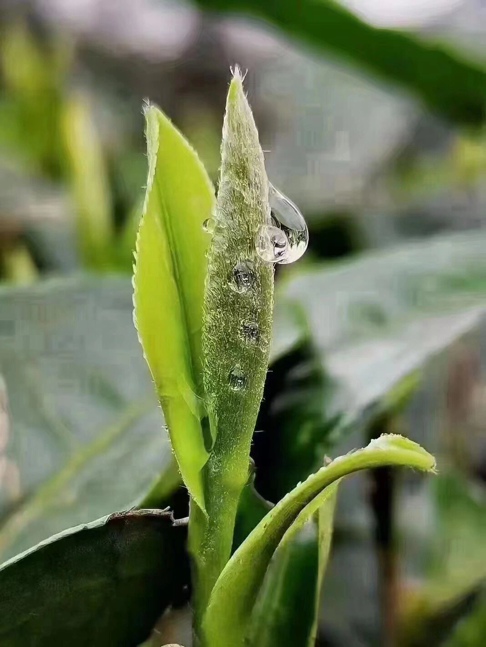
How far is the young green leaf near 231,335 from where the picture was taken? around 5.5 centimeters
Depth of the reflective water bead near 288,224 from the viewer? around 6.2 centimeters
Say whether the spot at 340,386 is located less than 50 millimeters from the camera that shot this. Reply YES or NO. NO
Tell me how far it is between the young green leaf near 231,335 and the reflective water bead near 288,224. around 1.0 centimeters
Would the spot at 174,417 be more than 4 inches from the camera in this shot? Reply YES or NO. NO
